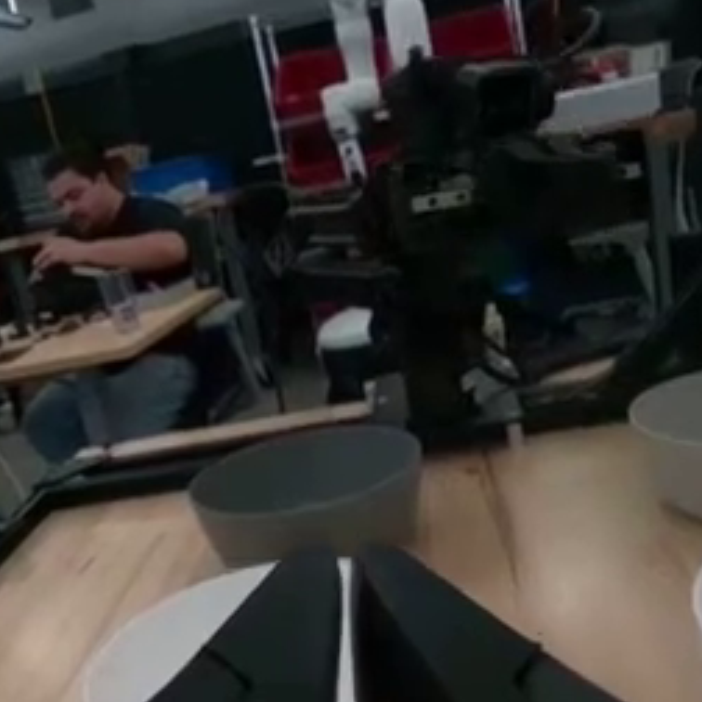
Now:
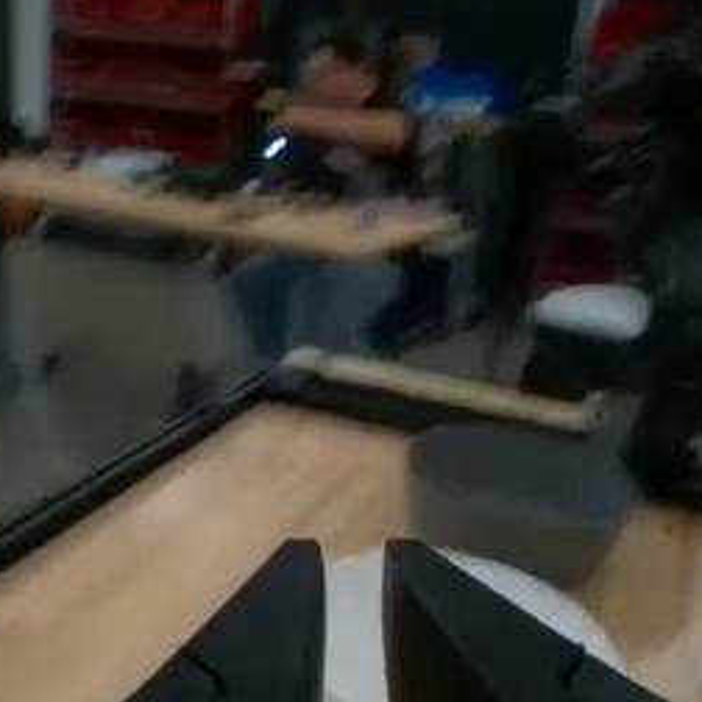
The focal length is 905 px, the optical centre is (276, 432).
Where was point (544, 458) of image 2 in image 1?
[331, 449]
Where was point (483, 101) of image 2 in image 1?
[202, 182]
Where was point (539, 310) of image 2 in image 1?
[320, 342]
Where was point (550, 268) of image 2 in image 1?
[321, 305]
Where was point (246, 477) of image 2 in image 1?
[51, 583]
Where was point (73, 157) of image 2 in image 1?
out of view
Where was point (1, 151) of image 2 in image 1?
out of view
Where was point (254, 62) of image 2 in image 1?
out of view
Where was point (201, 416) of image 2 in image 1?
out of view
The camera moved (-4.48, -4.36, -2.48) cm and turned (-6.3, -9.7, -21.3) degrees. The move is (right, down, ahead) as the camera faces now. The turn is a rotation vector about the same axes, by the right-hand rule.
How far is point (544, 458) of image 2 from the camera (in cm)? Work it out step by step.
In image 1: (331, 449)
Lens distortion: small
With the camera's turn undone = (331, 449) rotated by (6.3, 9.7, 21.3) degrees = (493, 399)
Disparity in y = 399 - 458 = -59 px
Pixels from centre = 399 - 432 = -33 px
Depth = (focal length * move down - pixels from centre * move ahead) / disparity = (905 * (-4.36) - (-33) * (-2.48)) / (-59) = (-3945.8 - 81.84) / (-59) = -4027.64 / (-59) = 68.3 cm
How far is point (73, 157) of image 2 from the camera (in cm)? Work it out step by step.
In image 1: out of view, so can't triangulate
Estimated depth ~ 310.4 cm
